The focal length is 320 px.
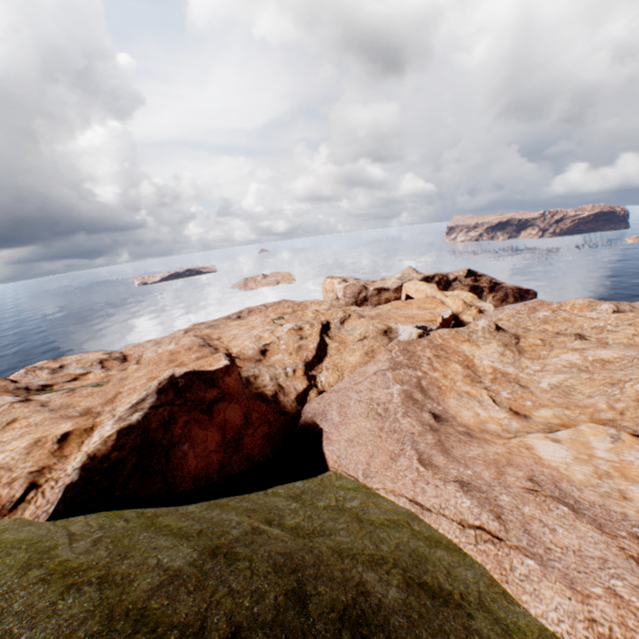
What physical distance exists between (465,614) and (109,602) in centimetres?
1166

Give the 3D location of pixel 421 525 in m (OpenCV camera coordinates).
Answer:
(5.17, 10.41, 16.12)

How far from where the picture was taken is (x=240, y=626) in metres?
8.05

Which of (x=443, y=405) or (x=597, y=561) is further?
(x=443, y=405)

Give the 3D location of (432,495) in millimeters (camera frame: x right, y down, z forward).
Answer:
(6124, 9523, 17266)

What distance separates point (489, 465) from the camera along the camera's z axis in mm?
18344

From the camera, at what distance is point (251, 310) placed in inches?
2803

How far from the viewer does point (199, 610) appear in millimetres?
8125

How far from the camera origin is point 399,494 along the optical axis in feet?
60.6

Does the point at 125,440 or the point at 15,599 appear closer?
the point at 15,599

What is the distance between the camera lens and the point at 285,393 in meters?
32.8

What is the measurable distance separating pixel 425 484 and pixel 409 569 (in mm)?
5665

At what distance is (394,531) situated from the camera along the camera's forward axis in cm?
1539

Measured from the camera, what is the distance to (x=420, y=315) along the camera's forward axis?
55.1 m

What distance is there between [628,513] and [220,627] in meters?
18.0

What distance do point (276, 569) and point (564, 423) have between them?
2218 centimetres

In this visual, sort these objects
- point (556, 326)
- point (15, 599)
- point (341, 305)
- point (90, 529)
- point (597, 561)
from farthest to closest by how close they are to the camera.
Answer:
point (341, 305), point (556, 326), point (597, 561), point (90, 529), point (15, 599)

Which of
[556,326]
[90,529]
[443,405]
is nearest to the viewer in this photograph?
[90,529]

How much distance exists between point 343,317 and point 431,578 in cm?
4037

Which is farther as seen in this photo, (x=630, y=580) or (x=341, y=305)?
(x=341, y=305)

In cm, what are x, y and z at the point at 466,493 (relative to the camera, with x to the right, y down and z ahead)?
(764, 904, 1658)

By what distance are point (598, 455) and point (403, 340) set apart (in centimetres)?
2003

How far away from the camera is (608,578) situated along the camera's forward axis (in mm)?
11992
